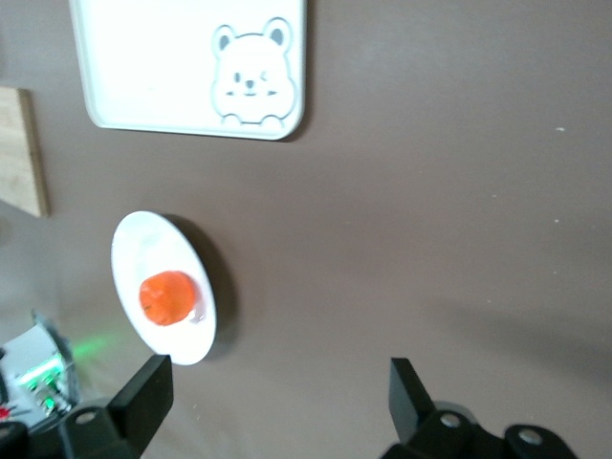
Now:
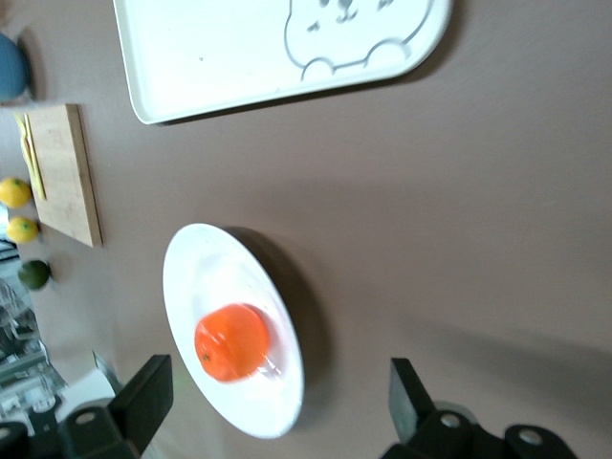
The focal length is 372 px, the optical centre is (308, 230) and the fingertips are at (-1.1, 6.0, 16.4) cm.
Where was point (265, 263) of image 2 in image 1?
[194, 243]
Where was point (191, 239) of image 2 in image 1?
[138, 222]
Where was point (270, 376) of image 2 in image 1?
[193, 321]
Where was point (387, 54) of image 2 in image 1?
[272, 123]
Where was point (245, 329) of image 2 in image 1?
[178, 289]
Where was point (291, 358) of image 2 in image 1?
[209, 309]
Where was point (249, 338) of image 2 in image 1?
[180, 295]
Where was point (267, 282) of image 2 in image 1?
[194, 257]
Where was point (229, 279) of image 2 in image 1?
[167, 252]
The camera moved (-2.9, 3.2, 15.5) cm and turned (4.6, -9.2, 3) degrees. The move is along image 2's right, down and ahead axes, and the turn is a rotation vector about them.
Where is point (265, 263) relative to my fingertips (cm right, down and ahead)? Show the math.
Match in image 1: (194, 243)
Lens distortion: small, but the shift is too small to rely on once the turn is undone
Depth by eye ≈ 35.7 cm
Right of the camera = (x - centre x) * depth / focal length = (265 - 308) * 35.7 / 372 = -4.1 cm
Down from the camera = (y - centre y) * depth / focal length = (263 - 230) * 35.7 / 372 = 3.2 cm
From the fingertips = (right, down, depth) - fingertips = (-4.1, 3.2, 35.7) - (-1.1, 6.0, 16.4) = (-3.0, -2.8, 19.3) cm
Would closing now pinch that exact spot? no
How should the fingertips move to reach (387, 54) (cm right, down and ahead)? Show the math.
Match in image 1: (272, 123)
Lens distortion: small
Corrected for the turn = (272, 123) rotated by (-4.6, 9.2, -3) degrees = (327, 155)
Disparity in y = 155 - 54 = 101 px
Pixels from centre = 155 - 230 = -75 px
Depth = (focal length * move down - pixels from centre * move ahead) / disparity = (372 * 3.2 - (-75) * 15.5) / 101 = (1190.4 - (-1162.5)) / 101 = 2352.9 / 101 = 23.3 cm
Right of the camera ≈ 5.0 cm
Down from the camera ≈ -11.2 cm
From the fingertips = (right, down, depth) - fingertips = (5.0, -11.2, 23.3) - (-1.1, 6.0, 16.4) = (6.1, -17.2, 6.9) cm
Would closing now pinch that exact spot? no
